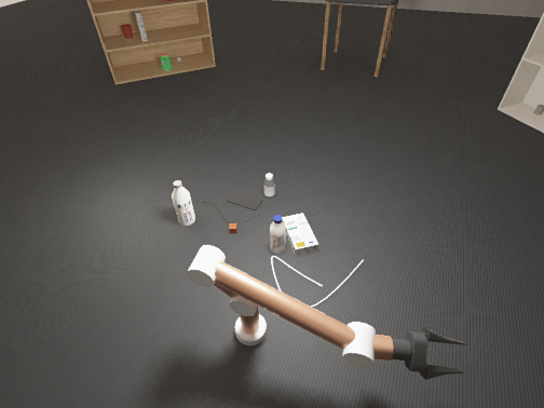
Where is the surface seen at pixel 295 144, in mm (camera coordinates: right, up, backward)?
(121, 311, -1760)

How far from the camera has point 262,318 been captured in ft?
3.30

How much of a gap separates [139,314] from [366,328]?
2.280 ft

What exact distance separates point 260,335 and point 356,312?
0.31 metres

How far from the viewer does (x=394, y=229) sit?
1.31 meters

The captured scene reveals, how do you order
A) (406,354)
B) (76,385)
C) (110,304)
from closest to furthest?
(406,354) < (76,385) < (110,304)

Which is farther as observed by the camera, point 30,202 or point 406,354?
point 30,202

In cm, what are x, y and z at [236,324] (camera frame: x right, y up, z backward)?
(-10.3, -35.6, -99.3)

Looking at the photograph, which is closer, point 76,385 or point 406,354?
point 406,354

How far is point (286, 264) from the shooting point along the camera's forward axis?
1189 mm

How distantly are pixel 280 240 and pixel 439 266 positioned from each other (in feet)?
1.83

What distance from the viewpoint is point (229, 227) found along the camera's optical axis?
1.29 meters

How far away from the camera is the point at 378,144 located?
1.75 metres

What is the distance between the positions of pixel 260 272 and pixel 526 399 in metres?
0.79

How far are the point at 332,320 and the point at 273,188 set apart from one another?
0.72m

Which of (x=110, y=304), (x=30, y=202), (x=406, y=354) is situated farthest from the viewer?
(x=30, y=202)

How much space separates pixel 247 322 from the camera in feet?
3.02

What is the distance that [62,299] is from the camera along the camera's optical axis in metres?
1.10

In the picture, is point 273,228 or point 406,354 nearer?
point 406,354

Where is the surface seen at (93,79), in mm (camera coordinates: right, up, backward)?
(-1297, 907, -2436)

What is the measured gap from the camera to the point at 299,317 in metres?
0.79

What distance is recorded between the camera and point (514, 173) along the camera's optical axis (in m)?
1.55

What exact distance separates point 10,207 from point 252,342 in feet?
4.05
